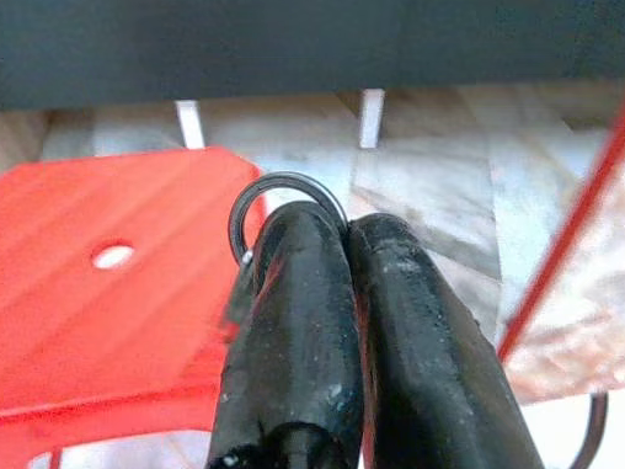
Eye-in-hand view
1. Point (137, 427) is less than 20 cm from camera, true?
nope
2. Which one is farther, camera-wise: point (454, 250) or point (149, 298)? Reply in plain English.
I'd go with point (454, 250).
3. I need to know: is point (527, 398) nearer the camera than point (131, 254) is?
nope
